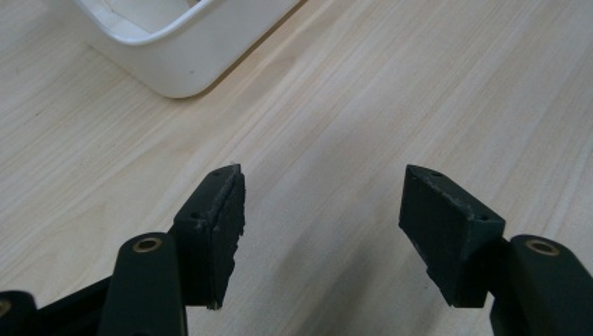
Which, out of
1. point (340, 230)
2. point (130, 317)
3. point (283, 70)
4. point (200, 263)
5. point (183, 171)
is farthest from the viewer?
point (283, 70)

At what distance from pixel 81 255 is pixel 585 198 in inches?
9.04

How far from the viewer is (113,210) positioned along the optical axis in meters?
0.154

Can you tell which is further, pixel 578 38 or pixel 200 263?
pixel 578 38

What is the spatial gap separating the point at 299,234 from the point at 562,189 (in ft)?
0.383

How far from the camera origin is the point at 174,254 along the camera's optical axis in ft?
0.204

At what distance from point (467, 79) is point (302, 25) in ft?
0.342

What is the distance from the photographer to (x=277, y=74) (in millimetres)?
180

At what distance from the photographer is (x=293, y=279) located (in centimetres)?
12.9

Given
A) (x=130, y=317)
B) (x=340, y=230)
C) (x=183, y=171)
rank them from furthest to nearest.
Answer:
1. (x=183, y=171)
2. (x=340, y=230)
3. (x=130, y=317)

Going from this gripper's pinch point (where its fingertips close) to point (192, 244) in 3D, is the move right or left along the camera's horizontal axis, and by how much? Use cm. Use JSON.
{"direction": "left", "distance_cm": 3.3}

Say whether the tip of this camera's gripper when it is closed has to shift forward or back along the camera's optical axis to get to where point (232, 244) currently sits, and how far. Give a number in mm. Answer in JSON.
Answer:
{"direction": "back", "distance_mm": 28}

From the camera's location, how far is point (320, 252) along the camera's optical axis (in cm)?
13.3

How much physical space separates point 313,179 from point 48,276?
13.5cm

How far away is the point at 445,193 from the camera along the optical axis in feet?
0.262

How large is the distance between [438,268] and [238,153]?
110mm

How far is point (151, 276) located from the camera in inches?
2.22

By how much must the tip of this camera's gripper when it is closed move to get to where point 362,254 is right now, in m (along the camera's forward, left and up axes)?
(0.017, -0.019, -0.029)

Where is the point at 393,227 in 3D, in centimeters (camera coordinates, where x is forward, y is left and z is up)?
(13.4, -4.3, -2.6)

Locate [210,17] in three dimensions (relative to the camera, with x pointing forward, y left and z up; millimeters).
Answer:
(145, 41, 72)

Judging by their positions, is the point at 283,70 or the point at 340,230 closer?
the point at 340,230

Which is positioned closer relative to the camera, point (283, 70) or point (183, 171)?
point (183, 171)

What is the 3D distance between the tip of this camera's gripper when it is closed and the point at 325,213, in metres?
0.030

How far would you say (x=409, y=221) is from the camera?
9.7 cm

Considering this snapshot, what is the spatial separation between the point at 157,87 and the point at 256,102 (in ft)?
0.181

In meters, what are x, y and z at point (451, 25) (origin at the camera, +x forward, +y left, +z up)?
(0.180, -0.092, 0.085)

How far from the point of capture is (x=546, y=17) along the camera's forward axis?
6.85 inches
